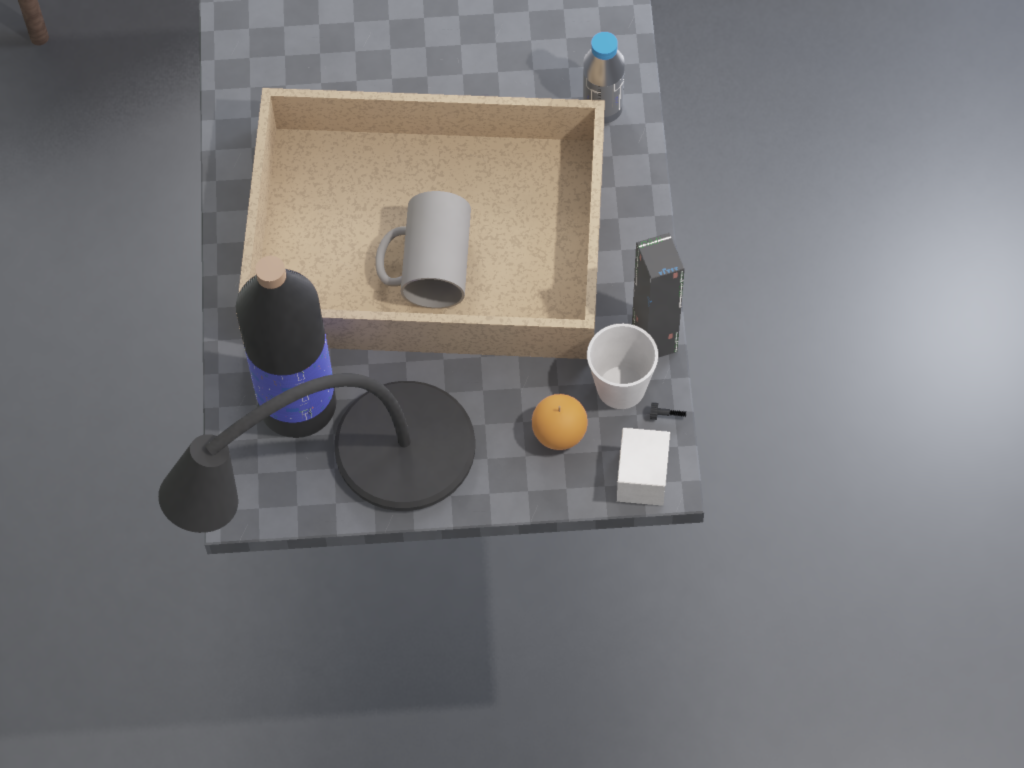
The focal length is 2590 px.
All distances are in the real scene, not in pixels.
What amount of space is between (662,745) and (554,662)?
0.601 feet

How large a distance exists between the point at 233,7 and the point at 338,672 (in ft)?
2.956

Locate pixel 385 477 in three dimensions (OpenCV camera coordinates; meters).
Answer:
(-0.140, 0.103, 2.867)

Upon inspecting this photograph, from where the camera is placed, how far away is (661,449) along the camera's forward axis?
2.838 meters

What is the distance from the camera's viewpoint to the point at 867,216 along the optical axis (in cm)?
376.5

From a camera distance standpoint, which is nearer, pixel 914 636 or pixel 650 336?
pixel 650 336

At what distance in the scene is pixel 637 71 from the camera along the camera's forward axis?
3.123 m

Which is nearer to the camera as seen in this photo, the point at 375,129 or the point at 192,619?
the point at 375,129

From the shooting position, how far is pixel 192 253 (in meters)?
3.756

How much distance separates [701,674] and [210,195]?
948 millimetres

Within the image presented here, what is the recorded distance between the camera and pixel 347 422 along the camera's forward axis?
2.899m

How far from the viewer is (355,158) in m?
3.071

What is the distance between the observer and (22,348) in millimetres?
3691

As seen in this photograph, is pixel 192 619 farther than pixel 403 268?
Yes

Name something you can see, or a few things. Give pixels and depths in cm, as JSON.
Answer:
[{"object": "block", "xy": [643, 466], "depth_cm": 282.9}]

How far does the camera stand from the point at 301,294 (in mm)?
2694

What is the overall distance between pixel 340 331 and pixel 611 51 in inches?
17.66

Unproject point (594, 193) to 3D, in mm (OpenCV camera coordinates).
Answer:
(94, -218, 2960)
